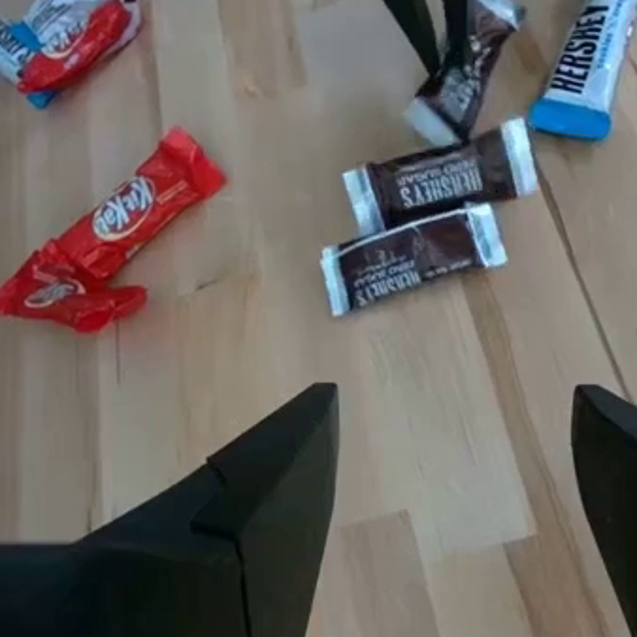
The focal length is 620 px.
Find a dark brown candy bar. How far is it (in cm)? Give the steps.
Pixel: (387, 262)
Edge pixels: (326, 284), (499, 231)
Size in the image = √((499 - 326)² + (284 - 231)²) = 181 px
Actual size ≈ 7.6 cm
Depth = focal length × actual size / size in the image = 620 × 7.6 / 181 = 26.0 cm
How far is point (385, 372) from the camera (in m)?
0.249
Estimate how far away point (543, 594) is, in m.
0.206
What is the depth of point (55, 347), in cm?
30.1
